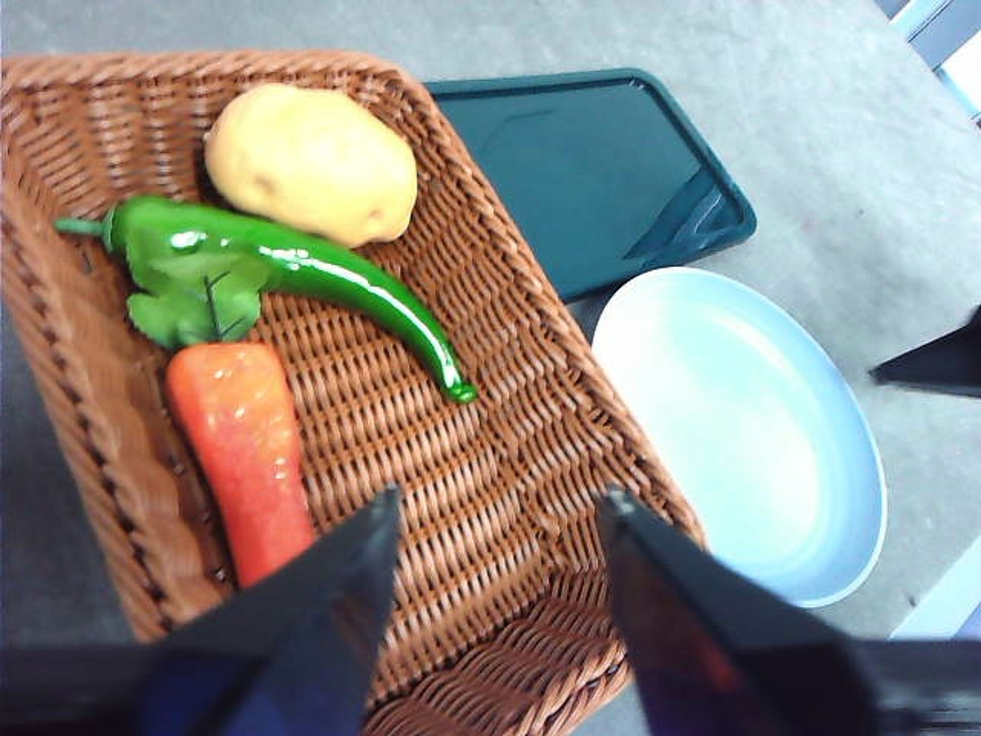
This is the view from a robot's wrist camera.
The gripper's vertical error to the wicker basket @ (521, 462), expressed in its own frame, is 3.2 inches down.
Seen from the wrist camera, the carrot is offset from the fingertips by 3.5 inches left.
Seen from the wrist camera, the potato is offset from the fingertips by 3.1 inches left.
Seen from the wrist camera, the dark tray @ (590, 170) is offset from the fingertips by 2.4 inches right.
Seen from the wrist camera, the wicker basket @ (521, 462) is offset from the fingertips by 0.4 inches right.
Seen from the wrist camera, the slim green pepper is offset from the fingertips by 3.2 inches left.
